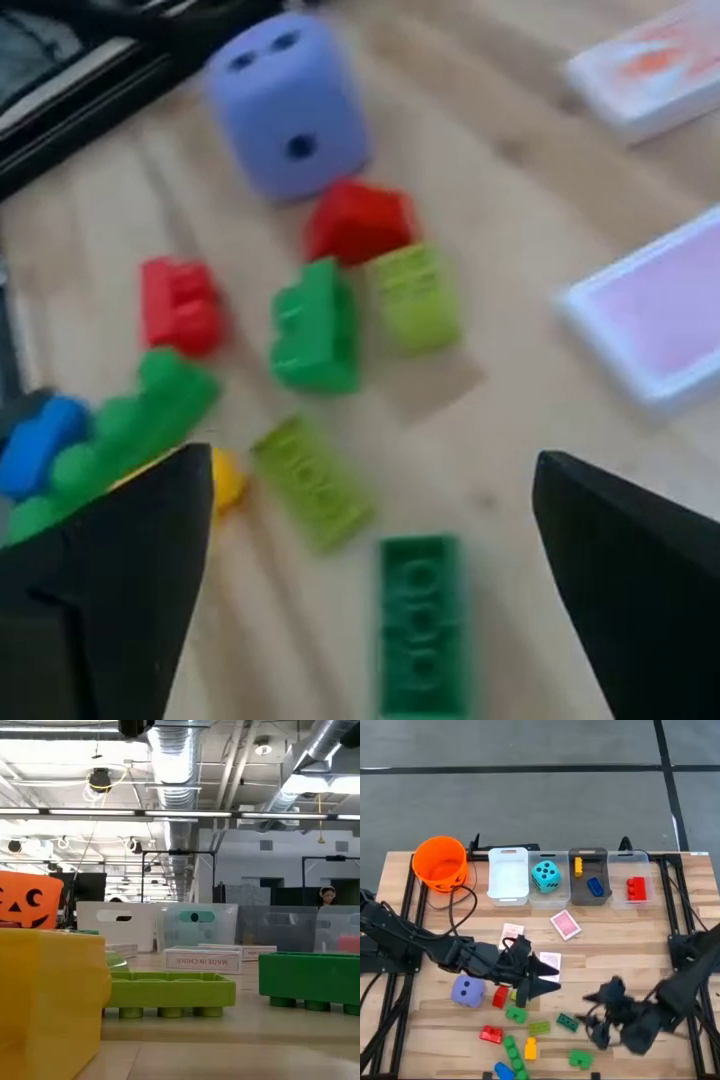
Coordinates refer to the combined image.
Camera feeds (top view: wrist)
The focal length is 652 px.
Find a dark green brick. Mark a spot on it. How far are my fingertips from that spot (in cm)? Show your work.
Where the fingertips would meet: at (376, 472), depth ≈ 10.9 cm
Dark green brick: at (419, 620), depth ≈ 23.8 cm
Ahead = object depth − fingertip depth = 23.8 − 10.9 = 12.9 cm
Right of the fingertips ≈ 2.9 cm
Down from the fingertips ≈ 7.7 cm
Distance = √(ahead² + right² + down²) = √(12.9² + 2.9² + 7.7²) = 15.3 cm
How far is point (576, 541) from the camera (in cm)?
9.2
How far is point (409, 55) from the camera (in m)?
0.460
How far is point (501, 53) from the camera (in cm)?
42.3
